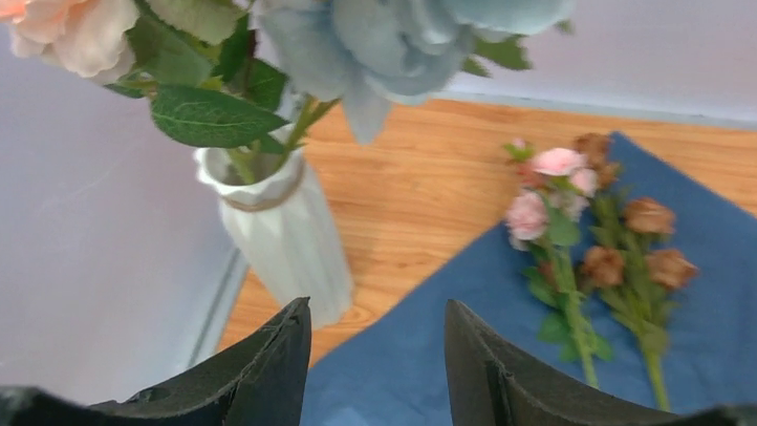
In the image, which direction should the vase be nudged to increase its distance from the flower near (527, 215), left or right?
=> Left
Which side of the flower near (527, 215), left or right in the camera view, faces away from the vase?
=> Right
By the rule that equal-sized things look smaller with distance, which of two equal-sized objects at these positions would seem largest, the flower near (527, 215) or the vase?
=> The vase
